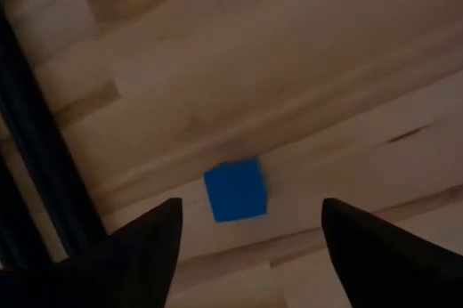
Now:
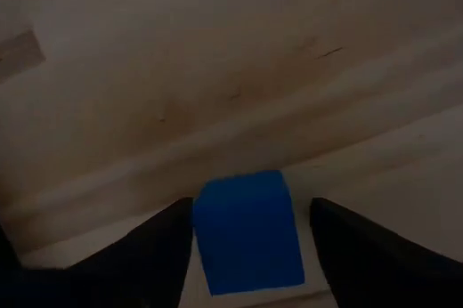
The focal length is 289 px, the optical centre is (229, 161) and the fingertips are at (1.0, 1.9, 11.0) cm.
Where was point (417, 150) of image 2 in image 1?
[340, 141]
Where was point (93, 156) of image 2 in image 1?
[148, 152]
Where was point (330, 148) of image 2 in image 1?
[288, 141]
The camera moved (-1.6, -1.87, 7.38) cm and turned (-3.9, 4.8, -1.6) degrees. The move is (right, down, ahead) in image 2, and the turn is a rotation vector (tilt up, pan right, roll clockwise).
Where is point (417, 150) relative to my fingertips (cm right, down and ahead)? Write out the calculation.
Same point in image 1: (340, 141)
Lens distortion: small
Corrected for the turn = (340, 141) rotated by (3.9, -4.8, 1.6) degrees = (314, 125)
Shift in x = 314 − 417 = -103 px
Pixels from centre = 314 − 229 = 85 px
Depth = (focal length × move right − pixels from centre × move ahead) / shift = (289 × (-1.6) − 85 × 7.38) / (-103) = (-462.4 − 627.3) / (-103) = -1089.7 / (-103) = 10.6 cm
Right of the camera = (x − centre x) × depth / focal length = (417 − 229) × 10.6 / 289 = 6.9 cm
Down from the camera = (y − centre y) × depth / focal length = (150 − 161) × 10.6 / 289 = -0.4 cm
From the fingertips = (right, down, depth) − fingertips = (6.9, -0.4, 10.6) − (1.0, 1.9, 11.0) = (5.9, -2.3, -0.4) cm
Would the fingertips close on that exact spot? no
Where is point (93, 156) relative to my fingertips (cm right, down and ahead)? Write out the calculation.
Same point in image 1: (148, 152)
Lens distortion: small
Corrected for the turn = (148, 152) rotated by (3.9, -4.8, 1.6) degrees = (121, 129)
Shift in x = 121 − 93 = 28 px
Pixels from centre = 121 − 229 = -108 px
Depth = (focal length × move right − pixels from centre × move ahead) / shift = (289 × (-1.6) − (-108) × 7.38) / 28 = (-462.4 − (-797.04)) / 28 = 334.64 / 28 = 12.0 cm
Right of the camera = (x − centre x) × depth / focal length = (93 − 229) × 12.0 / 289 = -5.6 cm
Down from the camera = (y − centre y) × depth / focal length = (156 − 161) × 12.0 / 289 = -0.2 cm
From the fingertips = (right, down, depth) − fingertips = (-5.6, -0.2, 12.0) − (1.0, 1.9, 11.0) = (-6.6, -2.1, 1.0) cm
Would the fingertips close on that exact spot? no
